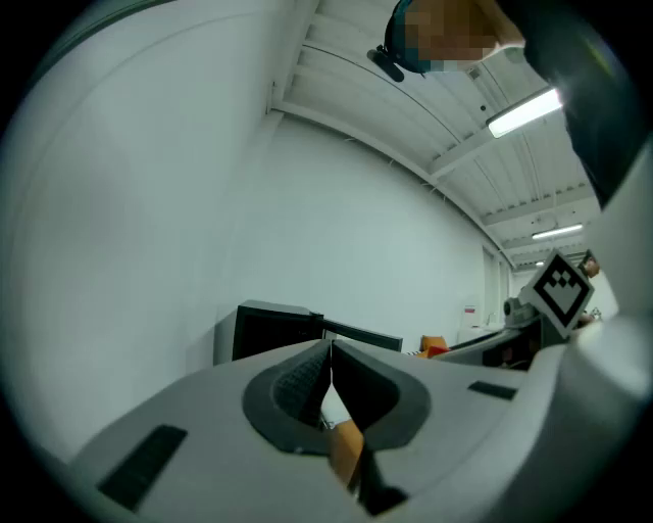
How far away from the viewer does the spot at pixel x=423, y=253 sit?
1613 mm, roughly.

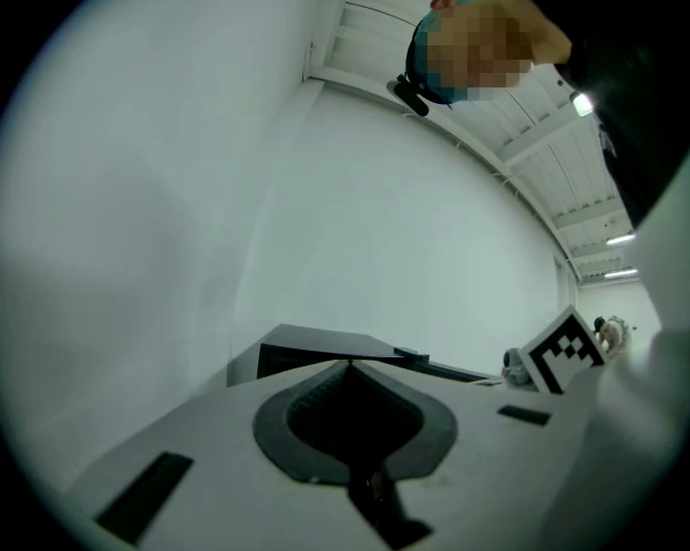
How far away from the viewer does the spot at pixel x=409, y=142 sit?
991 mm, roughly.

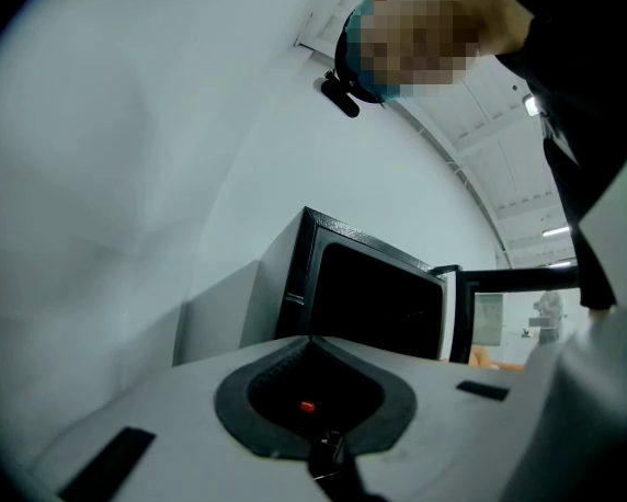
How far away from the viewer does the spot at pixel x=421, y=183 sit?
1109 mm, roughly.

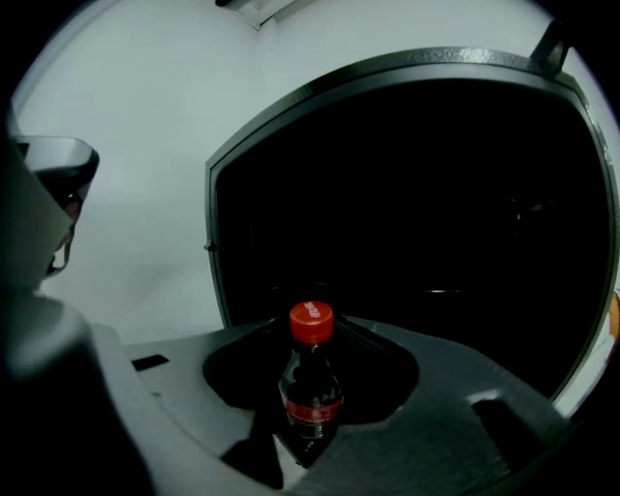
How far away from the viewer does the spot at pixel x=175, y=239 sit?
334 mm, roughly.

